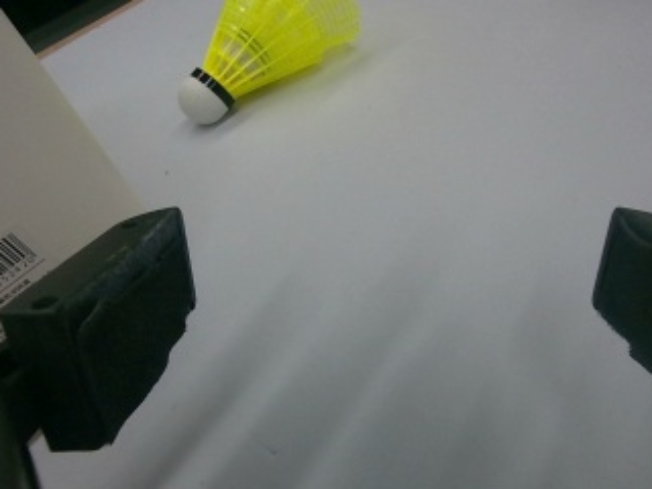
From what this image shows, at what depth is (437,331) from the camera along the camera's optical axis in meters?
0.14

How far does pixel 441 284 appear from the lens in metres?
0.15

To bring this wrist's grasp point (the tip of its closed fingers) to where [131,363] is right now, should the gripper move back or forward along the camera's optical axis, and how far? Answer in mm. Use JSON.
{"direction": "back", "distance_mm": 29}

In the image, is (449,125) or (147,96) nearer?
(449,125)

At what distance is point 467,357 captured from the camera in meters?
0.13

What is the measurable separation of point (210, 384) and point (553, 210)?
0.13m

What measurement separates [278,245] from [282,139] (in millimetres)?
74

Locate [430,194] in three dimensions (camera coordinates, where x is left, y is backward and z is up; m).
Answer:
(-0.043, -0.178, 0.020)

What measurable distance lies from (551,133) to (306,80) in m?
0.15

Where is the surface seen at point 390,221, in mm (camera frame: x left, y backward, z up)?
(-26, -174, 9)

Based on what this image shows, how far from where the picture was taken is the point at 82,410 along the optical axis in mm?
69

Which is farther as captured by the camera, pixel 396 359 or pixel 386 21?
pixel 386 21

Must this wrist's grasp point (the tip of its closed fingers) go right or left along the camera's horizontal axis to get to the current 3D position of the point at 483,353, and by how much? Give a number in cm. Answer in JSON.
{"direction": "right", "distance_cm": 3.4}

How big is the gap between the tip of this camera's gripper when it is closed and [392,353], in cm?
4.9

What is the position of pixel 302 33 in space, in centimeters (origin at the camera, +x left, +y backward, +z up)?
(1.3, -25.0, 11.8)

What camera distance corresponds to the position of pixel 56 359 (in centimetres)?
6.6

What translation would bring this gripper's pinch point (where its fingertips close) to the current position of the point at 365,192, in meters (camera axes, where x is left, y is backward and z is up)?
(-0.004, -0.081, 0.018)

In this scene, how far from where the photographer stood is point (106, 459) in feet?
0.46

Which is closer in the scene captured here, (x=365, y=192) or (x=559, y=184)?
(x=559, y=184)

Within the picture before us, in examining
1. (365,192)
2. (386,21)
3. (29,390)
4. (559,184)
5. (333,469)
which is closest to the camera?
(29,390)

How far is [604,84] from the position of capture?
0.20 m

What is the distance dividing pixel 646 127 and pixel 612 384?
0.12 meters

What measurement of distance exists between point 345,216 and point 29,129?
10.6 cm

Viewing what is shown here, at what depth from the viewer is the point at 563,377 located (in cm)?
11.8

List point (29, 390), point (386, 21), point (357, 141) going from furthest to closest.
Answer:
point (386, 21) > point (357, 141) > point (29, 390)

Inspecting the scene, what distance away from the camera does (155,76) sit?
0.32 metres

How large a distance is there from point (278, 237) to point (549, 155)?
11.7 cm
